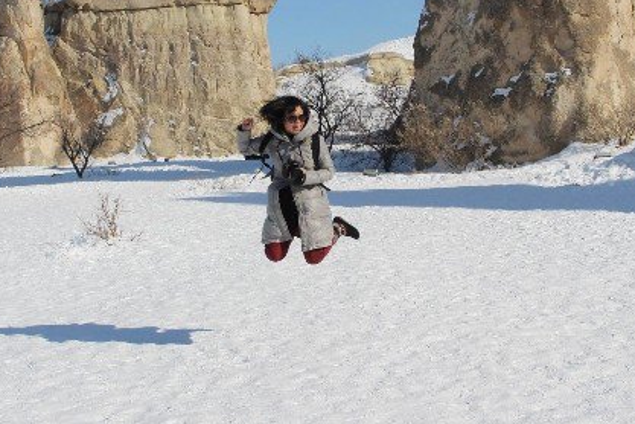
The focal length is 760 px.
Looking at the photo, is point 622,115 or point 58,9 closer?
point 622,115

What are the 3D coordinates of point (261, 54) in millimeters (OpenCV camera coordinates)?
(-3334, -9323, 44193)

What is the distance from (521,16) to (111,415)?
64.4 feet

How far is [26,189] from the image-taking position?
2287 cm

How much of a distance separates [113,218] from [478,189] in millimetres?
8739

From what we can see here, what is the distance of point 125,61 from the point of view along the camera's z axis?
40.6 m

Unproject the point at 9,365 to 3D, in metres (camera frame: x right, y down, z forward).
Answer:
(-2.10, 1.04, 5.21)

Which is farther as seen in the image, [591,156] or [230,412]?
[591,156]

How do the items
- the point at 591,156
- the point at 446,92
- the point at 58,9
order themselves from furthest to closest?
the point at 58,9 → the point at 446,92 → the point at 591,156

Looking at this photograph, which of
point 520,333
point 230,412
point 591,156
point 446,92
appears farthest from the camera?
point 446,92

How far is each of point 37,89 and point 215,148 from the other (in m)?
9.89

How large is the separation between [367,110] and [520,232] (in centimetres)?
3060

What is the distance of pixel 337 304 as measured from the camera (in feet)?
21.7

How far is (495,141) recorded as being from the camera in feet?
70.2

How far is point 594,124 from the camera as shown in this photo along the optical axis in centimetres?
2014

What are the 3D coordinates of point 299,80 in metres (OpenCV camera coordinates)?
(-1.46, -10.49, 59.59)

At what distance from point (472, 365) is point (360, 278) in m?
3.23

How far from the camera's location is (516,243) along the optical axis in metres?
9.57

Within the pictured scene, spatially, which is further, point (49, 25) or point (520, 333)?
point (49, 25)

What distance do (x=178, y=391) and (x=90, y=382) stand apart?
655 mm

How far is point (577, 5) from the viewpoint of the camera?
20.7 meters

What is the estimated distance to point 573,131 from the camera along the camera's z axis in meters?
20.3

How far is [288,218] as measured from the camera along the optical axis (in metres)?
5.27
